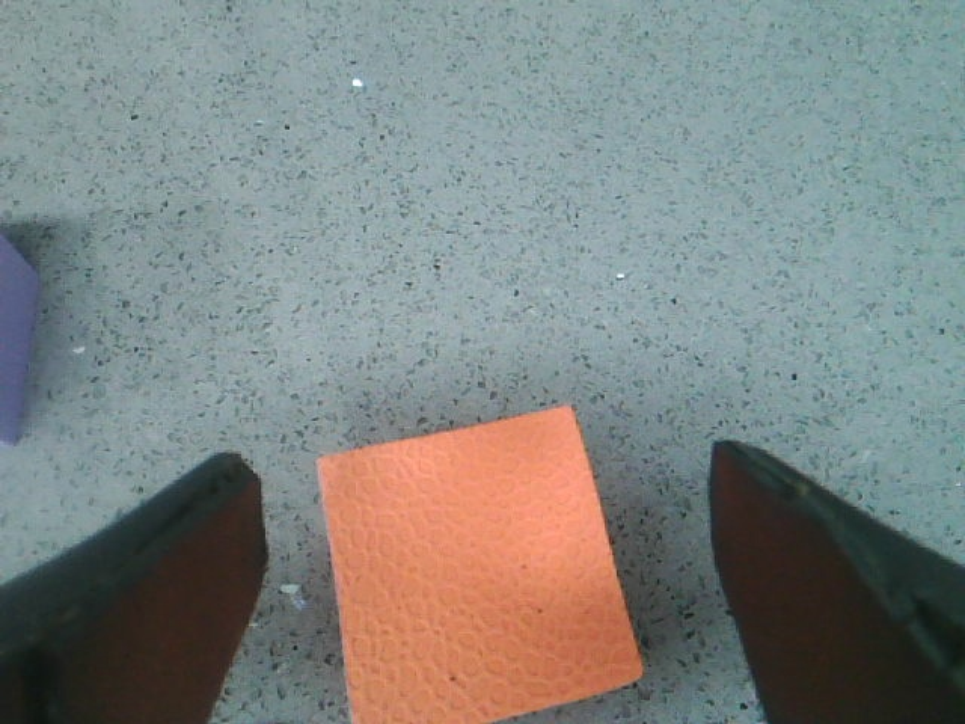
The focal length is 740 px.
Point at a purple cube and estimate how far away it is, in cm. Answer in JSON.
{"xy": [18, 279], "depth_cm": 22.8}
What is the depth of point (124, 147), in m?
0.272
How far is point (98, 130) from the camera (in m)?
0.274
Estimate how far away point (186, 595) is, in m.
0.085
